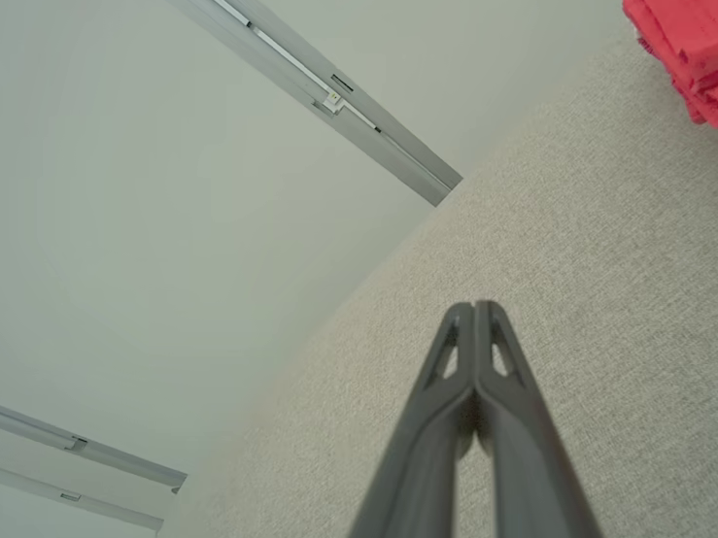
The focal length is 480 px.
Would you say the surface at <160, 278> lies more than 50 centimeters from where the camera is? Yep.
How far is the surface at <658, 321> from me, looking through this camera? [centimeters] Approximately 19 centimeters.
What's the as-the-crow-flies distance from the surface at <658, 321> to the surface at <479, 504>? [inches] Approximately 5 inches.
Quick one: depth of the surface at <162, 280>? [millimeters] Approximately 878 millimeters.
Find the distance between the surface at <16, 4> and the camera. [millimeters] Approximately 688 millimeters.
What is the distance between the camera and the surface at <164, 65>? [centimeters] Approximately 75 centimeters.
